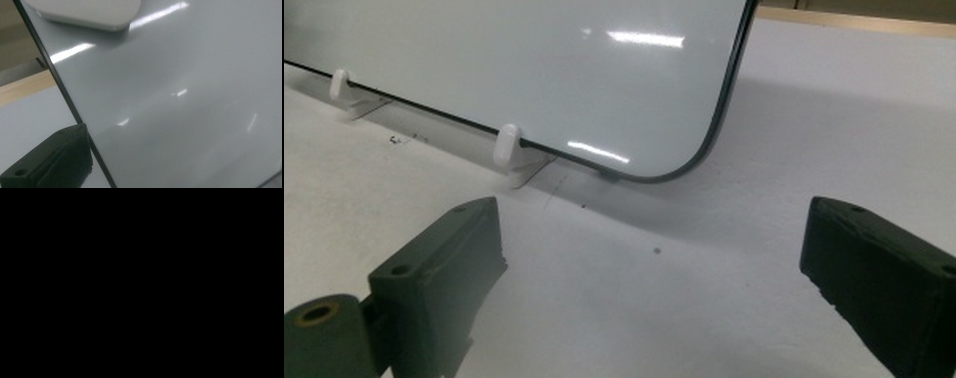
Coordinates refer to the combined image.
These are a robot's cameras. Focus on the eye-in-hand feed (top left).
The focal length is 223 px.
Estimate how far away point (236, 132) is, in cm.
16.9
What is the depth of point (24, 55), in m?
1.207
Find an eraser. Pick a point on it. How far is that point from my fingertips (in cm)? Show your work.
Where the fingertips would meet: at (186, 133), depth ≈ 11.4 cm
Eraser: at (86, 8), depth ≈ 12.7 cm
Ahead = object depth − fingertip depth = 12.7 − 11.4 = 1.3 cm
Right of the fingertips ≈ -5.6 cm
Down from the fingertips ≈ -7.1 cm
Total distance = √(ahead² + right² + down²) = √(1.3² + (-5.6)² + (-7.1)²) = 9.1 cm
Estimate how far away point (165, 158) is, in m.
0.149
